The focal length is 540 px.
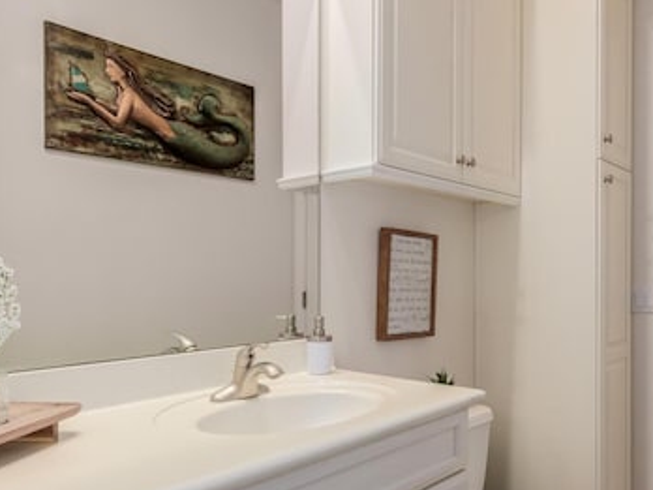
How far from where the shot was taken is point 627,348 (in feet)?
6.99

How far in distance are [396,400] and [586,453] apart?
1143 millimetres

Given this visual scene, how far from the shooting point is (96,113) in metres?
1.28

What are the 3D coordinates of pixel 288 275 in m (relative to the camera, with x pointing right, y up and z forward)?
(-0.11, -0.09, 1.64)

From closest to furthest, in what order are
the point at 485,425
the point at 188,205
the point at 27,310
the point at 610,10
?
the point at 27,310
the point at 188,205
the point at 485,425
the point at 610,10

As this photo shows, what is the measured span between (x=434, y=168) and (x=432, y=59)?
349 mm

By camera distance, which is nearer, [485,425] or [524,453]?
[485,425]

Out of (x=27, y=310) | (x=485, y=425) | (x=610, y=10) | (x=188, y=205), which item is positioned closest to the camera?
(x=27, y=310)

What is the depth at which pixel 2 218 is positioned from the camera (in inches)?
44.9

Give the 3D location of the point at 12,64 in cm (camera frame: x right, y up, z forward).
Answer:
(-62, 36, 117)

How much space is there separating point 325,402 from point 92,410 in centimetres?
54

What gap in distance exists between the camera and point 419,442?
3.67ft

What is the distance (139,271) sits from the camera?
1328mm

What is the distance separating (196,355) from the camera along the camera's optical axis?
54.9 inches

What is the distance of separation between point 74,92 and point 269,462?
0.91m

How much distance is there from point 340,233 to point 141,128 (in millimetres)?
674

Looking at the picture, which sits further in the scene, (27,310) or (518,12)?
(518,12)

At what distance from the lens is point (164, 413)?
46.6 inches

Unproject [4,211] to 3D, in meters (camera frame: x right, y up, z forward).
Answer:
(-0.63, 0.06, 1.15)

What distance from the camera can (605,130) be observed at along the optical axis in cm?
197

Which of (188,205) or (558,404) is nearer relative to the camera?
(188,205)

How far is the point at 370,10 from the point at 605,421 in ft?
5.46

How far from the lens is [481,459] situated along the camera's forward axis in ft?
5.78
